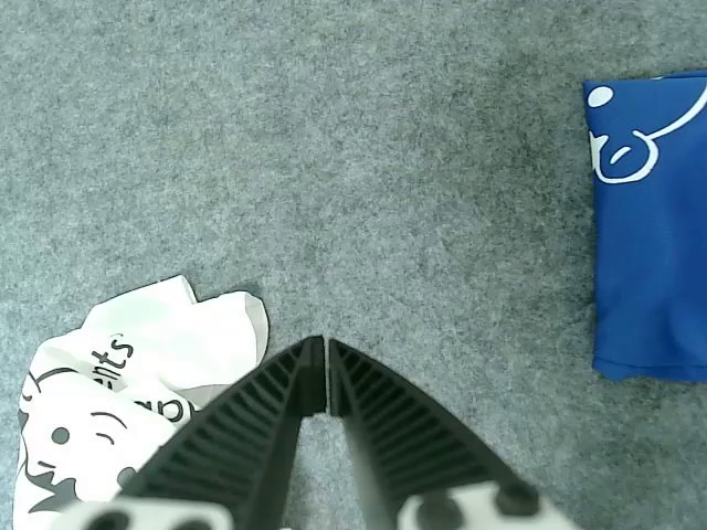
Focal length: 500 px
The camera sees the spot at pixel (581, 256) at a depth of 27 centimetres.
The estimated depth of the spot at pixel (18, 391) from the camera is 32 centimetres.
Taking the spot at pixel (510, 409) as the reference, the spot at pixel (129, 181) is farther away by 4 centimetres.
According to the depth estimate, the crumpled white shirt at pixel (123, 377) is 27 centimetres from the camera.
